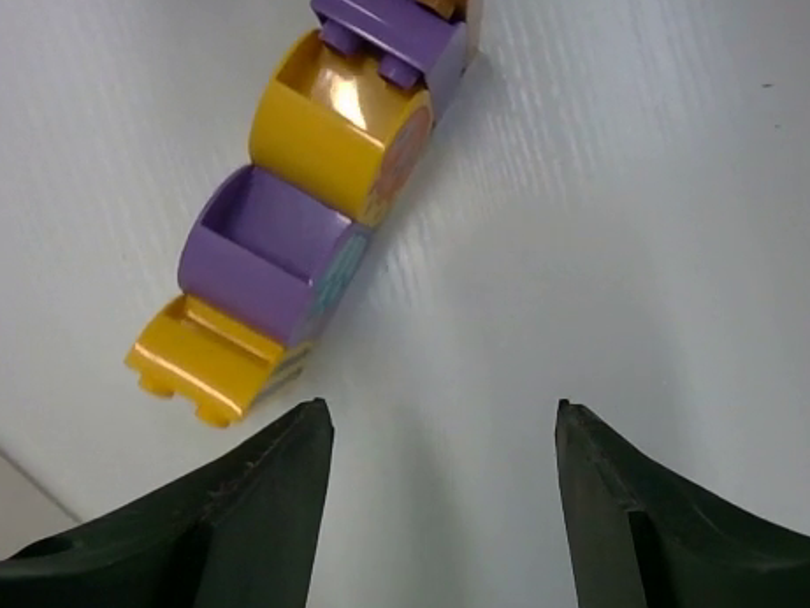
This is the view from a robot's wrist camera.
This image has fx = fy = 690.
[request] Seen from the wrist camera, should the robot steer its gripper right or left to approach the purple brick at (273, 257)?
[reply] left
[request] Trimming one side off the image so that the purple brick at (273, 257) stays in, which side goes, the left or right?
[reply] right
